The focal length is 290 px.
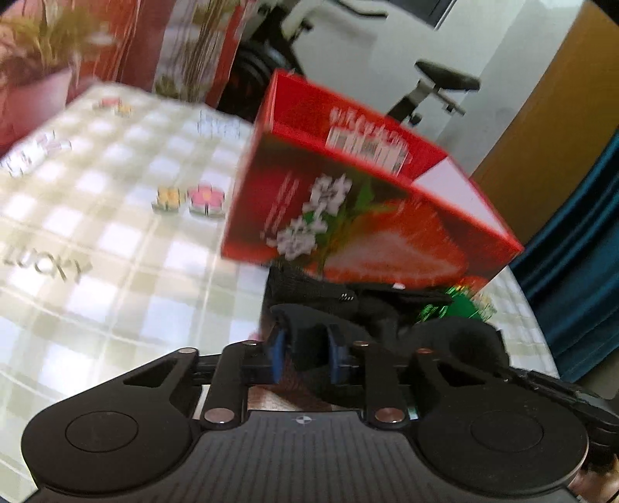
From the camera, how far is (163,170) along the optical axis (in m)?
0.299

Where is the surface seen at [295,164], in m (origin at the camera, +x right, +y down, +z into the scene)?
(-0.007, -0.067, 0.190)

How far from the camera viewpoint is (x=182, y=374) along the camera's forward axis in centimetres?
7.7

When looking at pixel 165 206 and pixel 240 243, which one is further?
pixel 165 206

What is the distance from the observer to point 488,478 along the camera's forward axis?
0.034 meters

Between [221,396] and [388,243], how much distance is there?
21.0 cm

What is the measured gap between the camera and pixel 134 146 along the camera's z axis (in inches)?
11.97

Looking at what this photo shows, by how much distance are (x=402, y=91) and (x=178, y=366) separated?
138.5 centimetres

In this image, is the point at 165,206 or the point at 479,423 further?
the point at 165,206

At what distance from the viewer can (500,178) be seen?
679 mm

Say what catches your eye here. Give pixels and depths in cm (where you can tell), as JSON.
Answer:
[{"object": "black padded eye mask", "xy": [457, 341]}, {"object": "red strawberry box", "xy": [370, 231], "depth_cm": 23.8}, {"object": "black glove", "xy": [309, 286]}]

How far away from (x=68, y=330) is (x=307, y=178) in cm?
20.8

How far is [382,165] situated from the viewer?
0.430 m

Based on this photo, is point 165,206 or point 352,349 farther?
point 165,206

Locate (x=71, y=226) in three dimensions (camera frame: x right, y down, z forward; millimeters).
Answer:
(-213, -33, 199)

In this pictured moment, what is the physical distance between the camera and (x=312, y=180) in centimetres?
20.0

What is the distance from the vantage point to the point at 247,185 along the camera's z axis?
0.202 metres

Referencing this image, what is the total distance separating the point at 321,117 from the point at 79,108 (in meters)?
0.391
